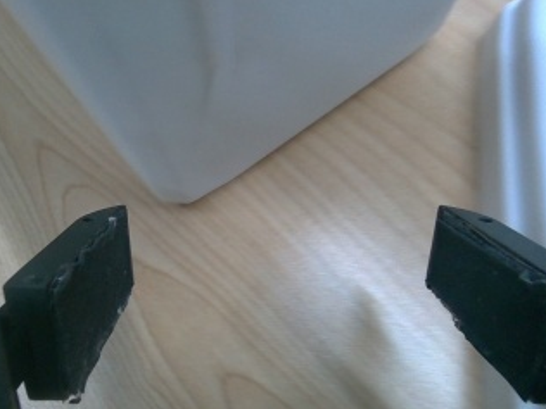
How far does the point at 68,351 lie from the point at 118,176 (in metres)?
0.102

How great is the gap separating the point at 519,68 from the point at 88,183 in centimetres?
17.9

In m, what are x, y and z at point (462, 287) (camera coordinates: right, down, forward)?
(0.042, 0.018, 0.086)

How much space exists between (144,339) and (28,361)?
0.217ft

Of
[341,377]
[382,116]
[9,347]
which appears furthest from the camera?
[382,116]

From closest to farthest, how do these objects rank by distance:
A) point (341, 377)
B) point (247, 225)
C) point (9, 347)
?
1. point (9, 347)
2. point (341, 377)
3. point (247, 225)

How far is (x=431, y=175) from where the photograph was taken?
157 mm

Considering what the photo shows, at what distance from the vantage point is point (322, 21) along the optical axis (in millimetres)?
117

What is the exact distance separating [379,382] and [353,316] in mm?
22

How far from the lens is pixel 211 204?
150 mm

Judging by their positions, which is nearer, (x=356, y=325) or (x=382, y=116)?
(x=356, y=325)

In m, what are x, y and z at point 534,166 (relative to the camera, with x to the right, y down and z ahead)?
(0.087, -0.013, 0.130)

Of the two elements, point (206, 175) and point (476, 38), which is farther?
point (476, 38)

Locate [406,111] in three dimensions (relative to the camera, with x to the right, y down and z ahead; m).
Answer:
(0.059, -0.041, 0.170)

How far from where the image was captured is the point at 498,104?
15.3 centimetres

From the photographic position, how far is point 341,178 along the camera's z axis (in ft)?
0.510

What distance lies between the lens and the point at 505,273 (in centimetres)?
7.3

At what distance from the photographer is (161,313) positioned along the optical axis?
0.433 ft

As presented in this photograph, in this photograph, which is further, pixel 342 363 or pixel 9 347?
pixel 342 363

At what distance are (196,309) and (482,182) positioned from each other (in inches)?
4.76

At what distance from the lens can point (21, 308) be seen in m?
0.062

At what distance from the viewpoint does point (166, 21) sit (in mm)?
78

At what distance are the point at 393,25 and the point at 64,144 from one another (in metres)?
0.148
